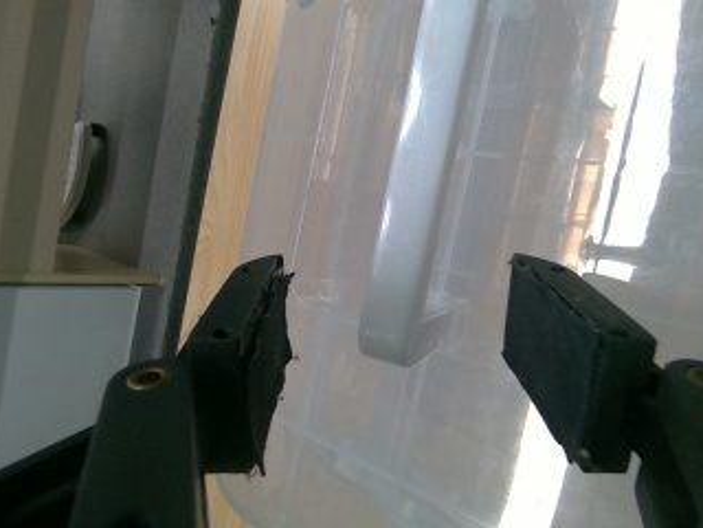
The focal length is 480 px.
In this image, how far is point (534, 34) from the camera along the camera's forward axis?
1.021 feet

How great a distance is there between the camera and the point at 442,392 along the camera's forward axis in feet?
1.105

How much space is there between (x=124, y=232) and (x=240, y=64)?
1376 mm

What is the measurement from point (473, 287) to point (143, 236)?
58.73 inches

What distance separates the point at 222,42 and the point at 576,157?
137.1cm

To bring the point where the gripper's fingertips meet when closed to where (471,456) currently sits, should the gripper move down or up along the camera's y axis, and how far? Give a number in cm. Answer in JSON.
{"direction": "down", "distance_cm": 12.3}

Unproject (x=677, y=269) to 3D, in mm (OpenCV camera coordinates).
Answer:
(179, 3, 261)

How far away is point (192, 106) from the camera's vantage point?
1483 mm

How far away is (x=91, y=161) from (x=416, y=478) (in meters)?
1.861

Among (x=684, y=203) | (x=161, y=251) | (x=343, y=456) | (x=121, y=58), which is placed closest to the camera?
(x=684, y=203)

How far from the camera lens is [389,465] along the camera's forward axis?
0.358 metres

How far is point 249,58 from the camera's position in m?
0.469

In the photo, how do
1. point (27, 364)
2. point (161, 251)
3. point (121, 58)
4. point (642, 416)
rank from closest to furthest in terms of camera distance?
1. point (642, 416)
2. point (27, 364)
3. point (161, 251)
4. point (121, 58)

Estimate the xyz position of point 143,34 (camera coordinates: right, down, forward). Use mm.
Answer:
(-726, -803, 1650)

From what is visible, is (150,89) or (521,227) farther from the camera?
(150,89)

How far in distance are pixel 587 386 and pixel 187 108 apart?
5.277 feet

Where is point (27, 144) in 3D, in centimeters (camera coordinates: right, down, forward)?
(-81.5, -30.1, 118.3)

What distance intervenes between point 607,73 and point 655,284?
0.128 meters

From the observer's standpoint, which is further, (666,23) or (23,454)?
(23,454)

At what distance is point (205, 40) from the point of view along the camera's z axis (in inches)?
57.40

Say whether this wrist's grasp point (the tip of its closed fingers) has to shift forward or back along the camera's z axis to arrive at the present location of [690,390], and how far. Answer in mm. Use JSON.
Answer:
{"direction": "back", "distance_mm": 49}

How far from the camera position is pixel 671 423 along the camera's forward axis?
0.063 metres

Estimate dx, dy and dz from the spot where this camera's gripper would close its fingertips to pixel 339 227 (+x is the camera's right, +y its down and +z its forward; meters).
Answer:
(-0.019, -0.036, 0.269)

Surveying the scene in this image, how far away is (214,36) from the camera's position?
1436 mm

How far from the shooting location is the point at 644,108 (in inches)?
10.78

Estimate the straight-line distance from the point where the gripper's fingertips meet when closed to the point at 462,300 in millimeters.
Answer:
229

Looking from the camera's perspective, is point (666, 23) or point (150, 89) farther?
point (150, 89)
